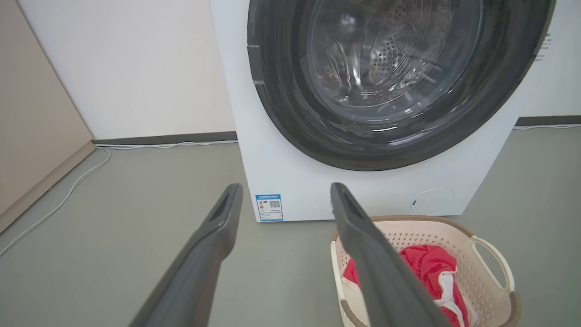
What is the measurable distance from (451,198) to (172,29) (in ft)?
4.06

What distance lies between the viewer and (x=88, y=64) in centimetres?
101.7

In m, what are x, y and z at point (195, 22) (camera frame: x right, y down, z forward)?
(-0.409, -0.638, 0.924)

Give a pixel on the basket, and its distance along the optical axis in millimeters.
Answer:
(454, 231), 488 millimeters

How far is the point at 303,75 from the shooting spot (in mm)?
420

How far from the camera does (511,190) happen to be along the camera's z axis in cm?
76.5

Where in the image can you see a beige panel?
(31, 127)

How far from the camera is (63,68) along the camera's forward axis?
102.2 cm

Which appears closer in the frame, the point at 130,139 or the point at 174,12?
the point at 174,12

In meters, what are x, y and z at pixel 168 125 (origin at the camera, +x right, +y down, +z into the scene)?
(-0.696, -0.264, 1.242)

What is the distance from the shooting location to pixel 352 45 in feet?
1.38

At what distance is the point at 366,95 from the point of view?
1.557 ft

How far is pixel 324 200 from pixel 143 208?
0.70 meters

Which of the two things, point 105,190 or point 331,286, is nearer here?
point 331,286

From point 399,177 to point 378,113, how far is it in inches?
7.60

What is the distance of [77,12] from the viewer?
885 millimetres

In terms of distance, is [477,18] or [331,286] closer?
[477,18]

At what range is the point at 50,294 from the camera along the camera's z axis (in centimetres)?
58.0

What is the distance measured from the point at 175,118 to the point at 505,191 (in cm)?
151.5
